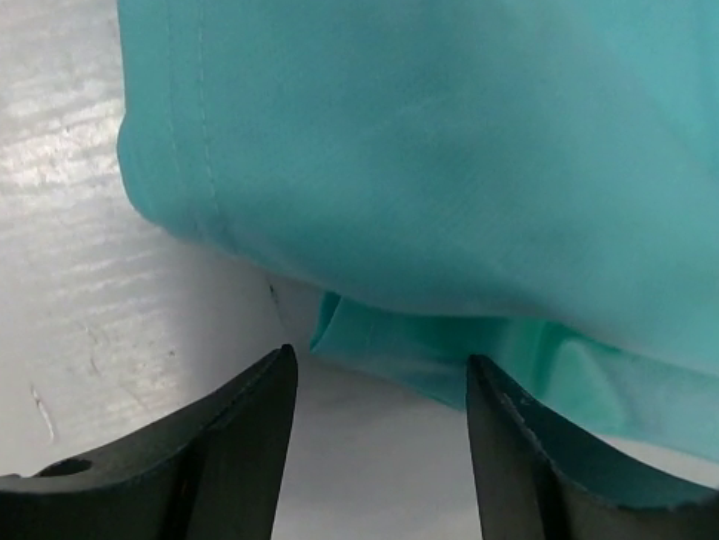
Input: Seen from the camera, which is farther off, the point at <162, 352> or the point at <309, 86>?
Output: the point at <162, 352>
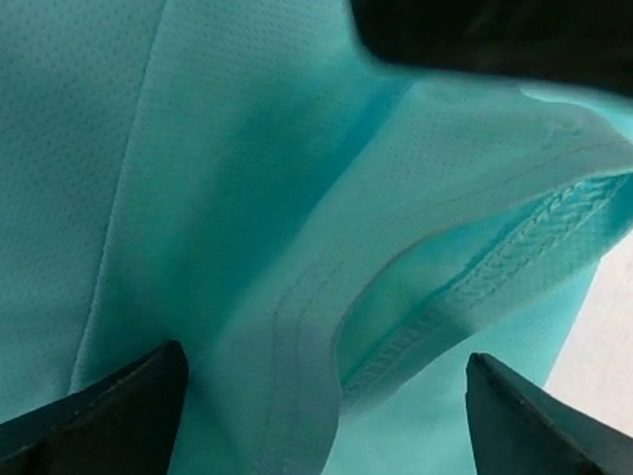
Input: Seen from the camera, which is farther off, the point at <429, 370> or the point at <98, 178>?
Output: the point at <429, 370>
